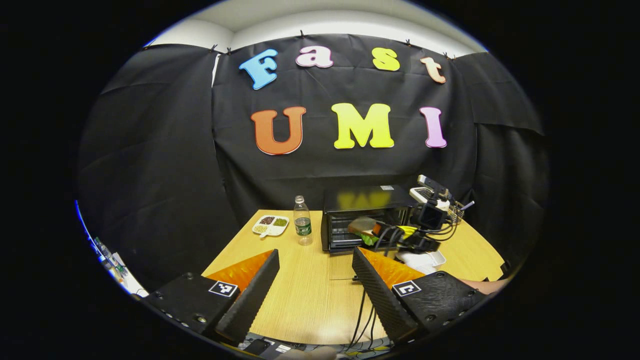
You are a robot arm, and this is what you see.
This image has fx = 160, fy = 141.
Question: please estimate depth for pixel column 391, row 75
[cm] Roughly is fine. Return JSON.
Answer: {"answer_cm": 69}

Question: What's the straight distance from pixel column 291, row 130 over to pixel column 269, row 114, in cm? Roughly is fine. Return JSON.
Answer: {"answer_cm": 17}

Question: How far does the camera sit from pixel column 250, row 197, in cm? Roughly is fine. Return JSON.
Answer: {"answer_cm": 93}

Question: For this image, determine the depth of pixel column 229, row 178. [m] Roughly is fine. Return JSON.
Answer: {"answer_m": 0.86}

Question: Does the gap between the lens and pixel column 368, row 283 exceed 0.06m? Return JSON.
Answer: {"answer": true}

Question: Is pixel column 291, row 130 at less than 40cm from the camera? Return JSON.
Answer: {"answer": false}

